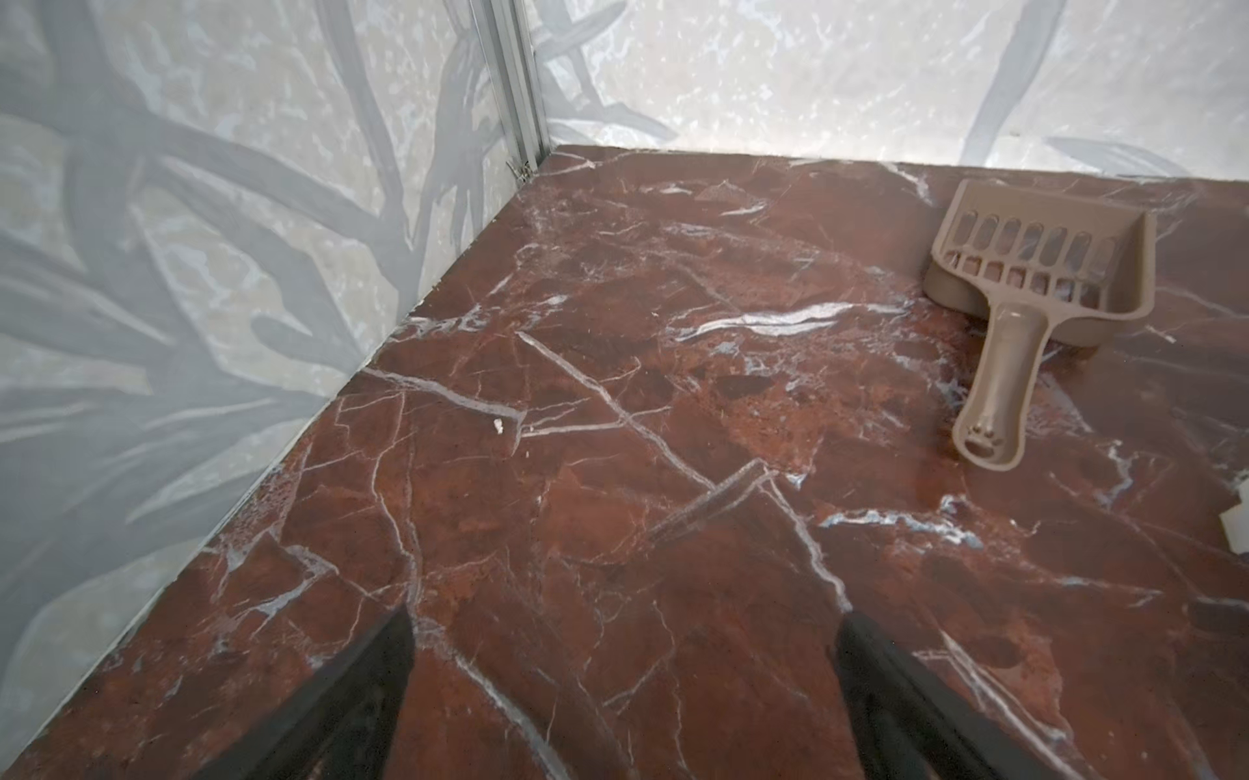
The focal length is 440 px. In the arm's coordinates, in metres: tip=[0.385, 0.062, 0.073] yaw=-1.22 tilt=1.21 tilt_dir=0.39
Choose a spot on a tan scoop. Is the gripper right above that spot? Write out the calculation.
Tan scoop: at (1043, 261)
Spot straight below the gripper: (638, 701)
Offset right in the picture: about 0.235 m
Offset up in the picture: about 0.185 m
Picture right, in the arm's axes = (cos(yaw), sin(yaw)) = (cos(-1.22), sin(-1.22)) = (0.344, -0.939)
Picture up, in the arm's axes = (-sin(yaw), cos(yaw)) = (0.939, 0.344)
Move = offset right * picture right + offset up * picture up = 0.235 * (0.344, -0.939) + 0.185 * (0.939, 0.344) = (0.255, -0.157) m
Goal = tip + move = (0.385, 0.062) + (0.255, -0.157) = (0.640, -0.095) m
Distance to move = sqrt(0.255^2 + (-0.157)^2) = 0.299 m
Lined up (within 0.02 m)? 0.299 >= 0.02, so no
